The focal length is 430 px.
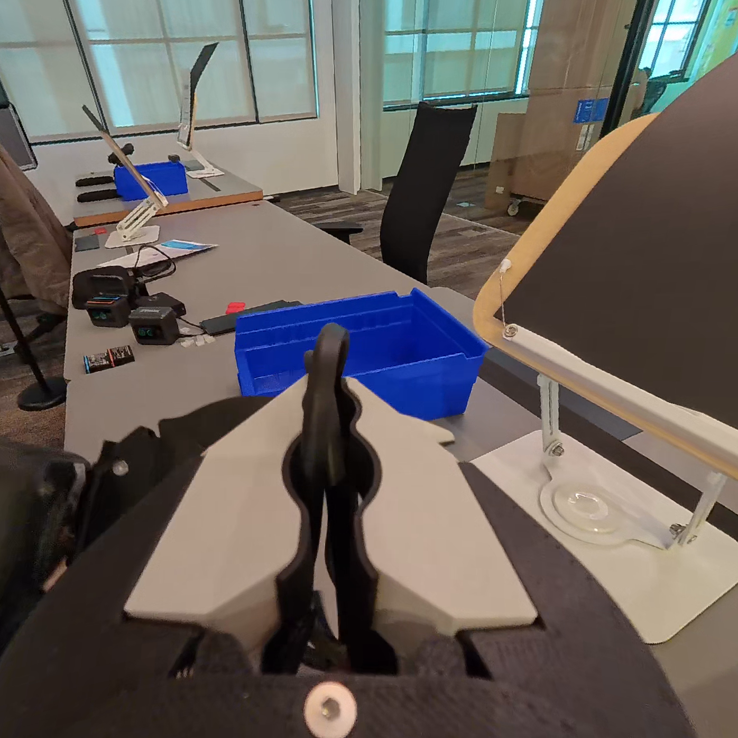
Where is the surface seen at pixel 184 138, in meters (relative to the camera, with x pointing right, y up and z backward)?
(-0.911, 1.092, -2.139)

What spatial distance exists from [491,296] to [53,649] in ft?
1.439

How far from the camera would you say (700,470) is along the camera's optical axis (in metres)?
0.493

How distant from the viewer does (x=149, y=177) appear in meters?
1.824

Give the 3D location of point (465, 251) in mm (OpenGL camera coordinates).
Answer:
(701, 842, -3440)

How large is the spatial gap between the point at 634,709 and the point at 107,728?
0.064m

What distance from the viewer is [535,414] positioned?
58.1cm

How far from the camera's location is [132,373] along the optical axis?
686mm

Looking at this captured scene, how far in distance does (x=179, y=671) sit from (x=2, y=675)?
23 mm

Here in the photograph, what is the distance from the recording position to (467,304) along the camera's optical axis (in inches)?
35.27

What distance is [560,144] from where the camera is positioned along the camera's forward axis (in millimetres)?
3603

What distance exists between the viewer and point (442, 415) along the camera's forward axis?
0.572m

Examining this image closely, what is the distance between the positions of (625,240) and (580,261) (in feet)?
0.108

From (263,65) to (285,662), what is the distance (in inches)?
225.75

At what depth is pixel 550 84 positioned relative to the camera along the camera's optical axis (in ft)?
11.787

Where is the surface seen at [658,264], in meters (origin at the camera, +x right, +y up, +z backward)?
(0.215, 0.074, -0.356)

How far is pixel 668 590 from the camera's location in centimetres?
36.4

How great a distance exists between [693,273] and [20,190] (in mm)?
2127
